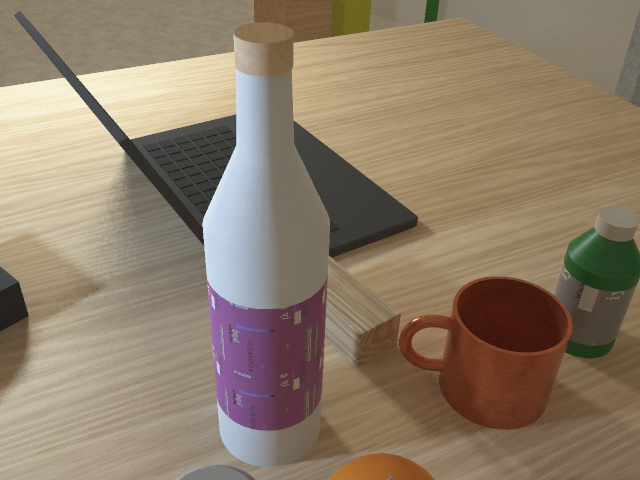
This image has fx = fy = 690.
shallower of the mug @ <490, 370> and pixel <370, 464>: Pixel <370, 464>.
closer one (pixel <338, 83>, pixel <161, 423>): Pixel <161, 423>.
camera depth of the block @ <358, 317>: 22.3 inches.
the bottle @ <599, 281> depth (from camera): 21.4 inches.
